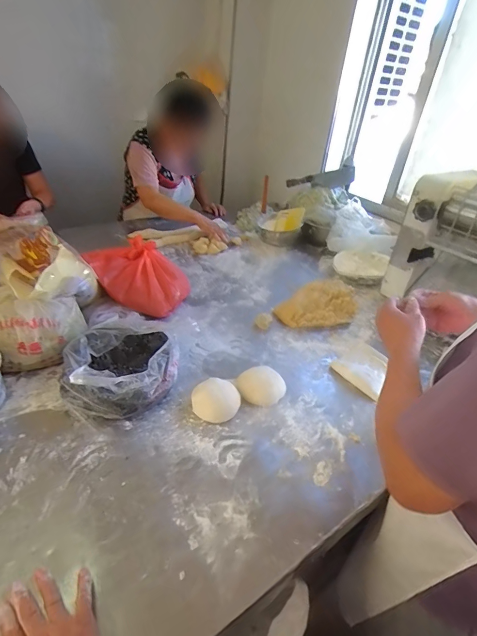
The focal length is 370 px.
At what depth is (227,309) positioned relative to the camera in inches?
44.13

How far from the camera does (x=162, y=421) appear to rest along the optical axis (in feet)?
2.456

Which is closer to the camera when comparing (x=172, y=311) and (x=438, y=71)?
(x=172, y=311)

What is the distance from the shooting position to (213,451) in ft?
2.292

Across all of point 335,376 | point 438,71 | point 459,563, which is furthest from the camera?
point 438,71

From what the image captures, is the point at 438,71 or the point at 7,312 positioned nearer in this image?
the point at 7,312

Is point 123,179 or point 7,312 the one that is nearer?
point 7,312

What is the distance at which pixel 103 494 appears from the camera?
0.605 metres

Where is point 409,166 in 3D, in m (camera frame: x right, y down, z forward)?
(0.717, -0.638, 1.540)

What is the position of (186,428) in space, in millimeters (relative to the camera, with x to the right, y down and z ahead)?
(-104, 222, 736)

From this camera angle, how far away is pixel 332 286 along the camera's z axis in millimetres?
1122

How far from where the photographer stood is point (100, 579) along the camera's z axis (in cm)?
51.0

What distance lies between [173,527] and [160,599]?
96 millimetres

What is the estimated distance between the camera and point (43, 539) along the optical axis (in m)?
0.544

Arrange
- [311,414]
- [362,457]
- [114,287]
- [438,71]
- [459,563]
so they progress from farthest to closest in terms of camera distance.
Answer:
[438,71] → [114,287] → [311,414] → [362,457] → [459,563]

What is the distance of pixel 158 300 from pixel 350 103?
4.209ft

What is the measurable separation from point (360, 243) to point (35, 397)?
3.822ft

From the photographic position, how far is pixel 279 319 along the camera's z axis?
1.061 metres

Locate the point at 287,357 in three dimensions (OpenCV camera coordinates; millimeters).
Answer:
(126, 101, 952)

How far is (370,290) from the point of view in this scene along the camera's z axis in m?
1.296

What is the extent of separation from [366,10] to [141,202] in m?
1.161

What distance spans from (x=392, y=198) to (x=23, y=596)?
5.796 ft

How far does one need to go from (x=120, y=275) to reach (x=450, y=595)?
110.3 centimetres
